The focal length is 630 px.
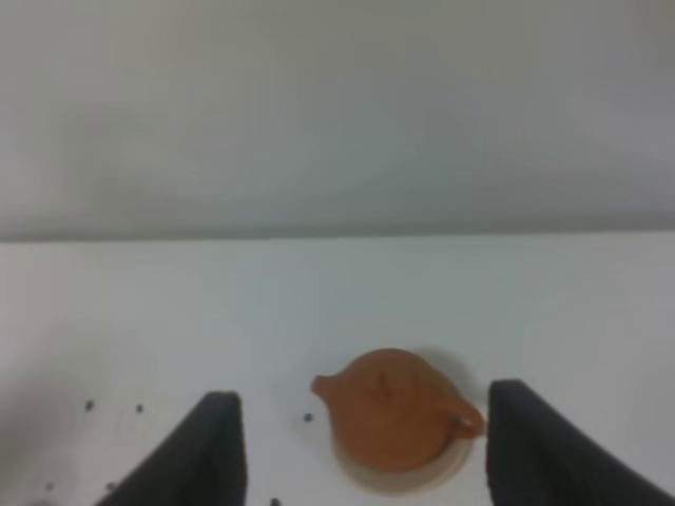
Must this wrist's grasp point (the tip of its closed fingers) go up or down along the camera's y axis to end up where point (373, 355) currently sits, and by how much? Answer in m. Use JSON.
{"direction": "down", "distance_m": 0.043}

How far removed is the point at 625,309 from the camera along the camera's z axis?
1.643 ft

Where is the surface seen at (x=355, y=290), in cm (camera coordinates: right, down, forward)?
(1.9, 3.2, 60.3)

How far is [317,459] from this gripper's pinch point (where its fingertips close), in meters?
0.407

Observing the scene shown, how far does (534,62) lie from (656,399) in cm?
25.8

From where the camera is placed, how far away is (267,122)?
0.592 metres

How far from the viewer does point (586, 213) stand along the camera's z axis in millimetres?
598

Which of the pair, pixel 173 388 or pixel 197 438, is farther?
pixel 173 388

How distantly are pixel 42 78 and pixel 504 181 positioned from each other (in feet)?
1.463

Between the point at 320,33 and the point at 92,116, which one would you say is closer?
the point at 320,33

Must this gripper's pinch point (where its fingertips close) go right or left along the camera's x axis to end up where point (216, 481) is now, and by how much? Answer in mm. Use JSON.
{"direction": "left", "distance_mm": 23}

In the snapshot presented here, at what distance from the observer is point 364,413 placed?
0.438m

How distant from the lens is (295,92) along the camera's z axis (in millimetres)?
554

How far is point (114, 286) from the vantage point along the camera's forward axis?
728 millimetres

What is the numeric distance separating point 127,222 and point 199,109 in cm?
24.9

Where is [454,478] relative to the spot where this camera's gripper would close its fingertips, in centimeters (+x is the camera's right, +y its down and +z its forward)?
(8.0, 12.8, 33.9)

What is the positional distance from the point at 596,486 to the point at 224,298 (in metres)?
0.593

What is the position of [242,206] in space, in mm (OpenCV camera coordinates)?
(-104, -56, 705)

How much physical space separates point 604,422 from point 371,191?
0.303 meters

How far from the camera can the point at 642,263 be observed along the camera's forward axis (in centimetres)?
52.1

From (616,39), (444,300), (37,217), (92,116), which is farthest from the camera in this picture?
(37,217)

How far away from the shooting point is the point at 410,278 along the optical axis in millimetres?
590

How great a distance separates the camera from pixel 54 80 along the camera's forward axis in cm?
60.8

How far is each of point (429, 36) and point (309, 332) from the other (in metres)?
0.277

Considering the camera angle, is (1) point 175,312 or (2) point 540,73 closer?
(2) point 540,73

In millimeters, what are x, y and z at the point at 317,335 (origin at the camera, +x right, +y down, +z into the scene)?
(-16, 73, 583)

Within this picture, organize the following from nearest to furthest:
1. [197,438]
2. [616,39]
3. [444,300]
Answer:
[197,438]
[616,39]
[444,300]
